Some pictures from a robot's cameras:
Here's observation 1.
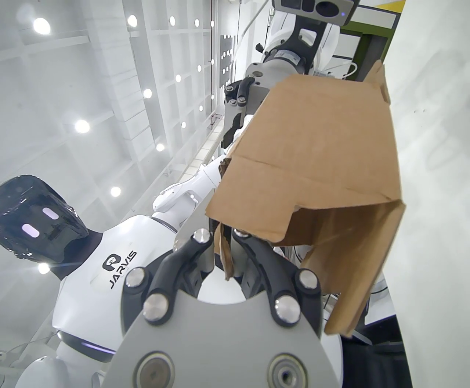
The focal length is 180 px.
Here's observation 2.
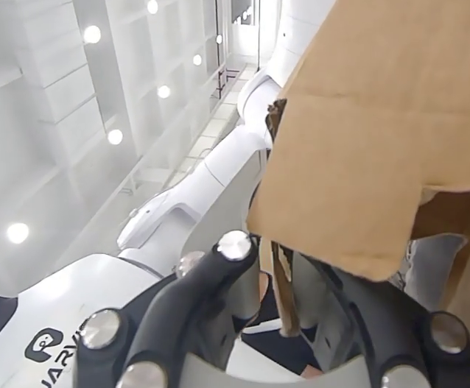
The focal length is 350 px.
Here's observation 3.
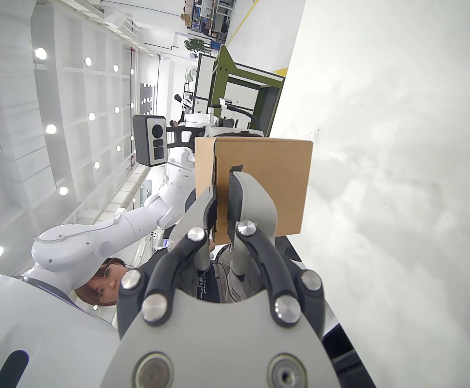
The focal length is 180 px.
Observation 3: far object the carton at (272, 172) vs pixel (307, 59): pixel (307, 59)
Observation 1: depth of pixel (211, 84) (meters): 6.73
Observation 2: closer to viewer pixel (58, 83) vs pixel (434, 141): pixel (434, 141)
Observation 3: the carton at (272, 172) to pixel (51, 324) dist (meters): 0.35
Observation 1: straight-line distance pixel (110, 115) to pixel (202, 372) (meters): 5.03
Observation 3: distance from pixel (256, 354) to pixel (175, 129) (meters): 0.30
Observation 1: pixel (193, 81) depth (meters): 5.81
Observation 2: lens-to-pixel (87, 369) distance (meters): 0.07
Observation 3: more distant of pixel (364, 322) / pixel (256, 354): pixel (364, 322)
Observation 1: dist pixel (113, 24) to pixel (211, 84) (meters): 3.84
